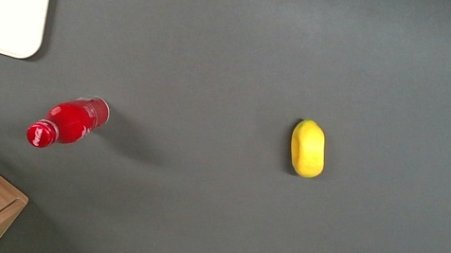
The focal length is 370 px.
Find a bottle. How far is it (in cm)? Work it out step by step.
Position in the image: (72, 119)
Opposite edges: (62, 103), (73, 141)
Size in the image = sqrt((73 - 62)^2 + (141 - 103)^2) = 40 px
Real size ≈ 5.0 cm
Distance from the camera = focal length * real size / size in the image = 370 * 5.0 / 40 = 46.2 cm
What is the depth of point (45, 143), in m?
0.390
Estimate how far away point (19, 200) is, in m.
0.575
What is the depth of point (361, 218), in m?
0.577
